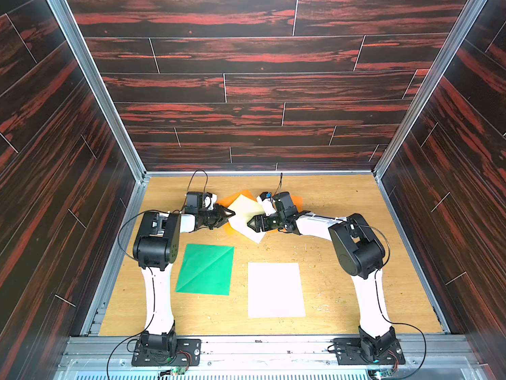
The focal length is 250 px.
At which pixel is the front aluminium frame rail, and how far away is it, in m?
(302, 357), 0.739 m
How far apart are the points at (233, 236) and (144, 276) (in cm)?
45.0
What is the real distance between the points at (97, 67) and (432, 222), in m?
1.310
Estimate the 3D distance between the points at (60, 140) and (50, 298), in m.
0.458
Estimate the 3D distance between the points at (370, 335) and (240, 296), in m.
0.407
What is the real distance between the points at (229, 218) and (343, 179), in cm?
60.3
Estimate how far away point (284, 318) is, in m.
0.824
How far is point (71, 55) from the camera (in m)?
0.803
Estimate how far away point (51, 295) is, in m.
0.709
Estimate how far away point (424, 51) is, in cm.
83.0
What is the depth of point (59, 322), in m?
0.738
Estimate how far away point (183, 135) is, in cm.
107.6
